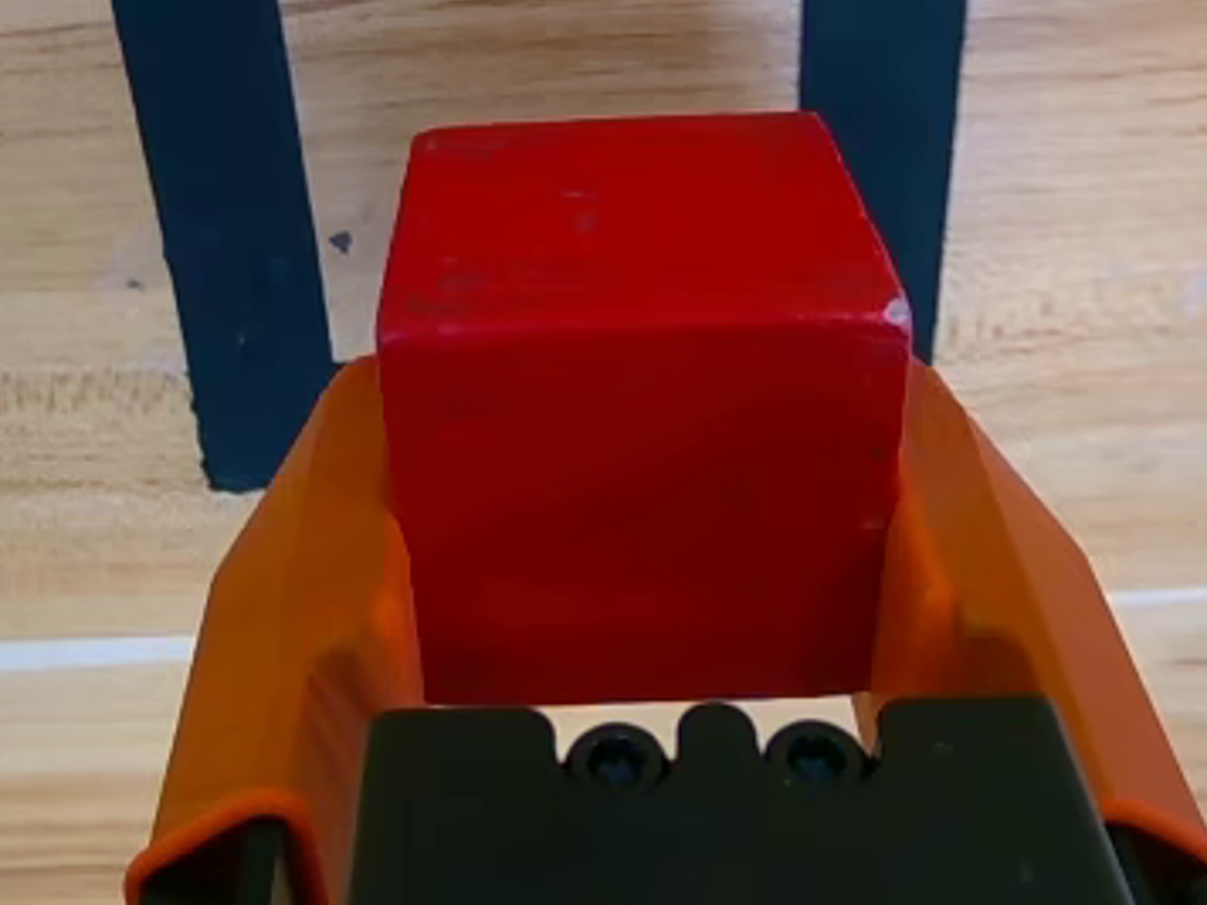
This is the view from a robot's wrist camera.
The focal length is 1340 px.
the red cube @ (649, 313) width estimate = 4.0 centimeters.
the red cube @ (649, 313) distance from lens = 9.9 centimeters.
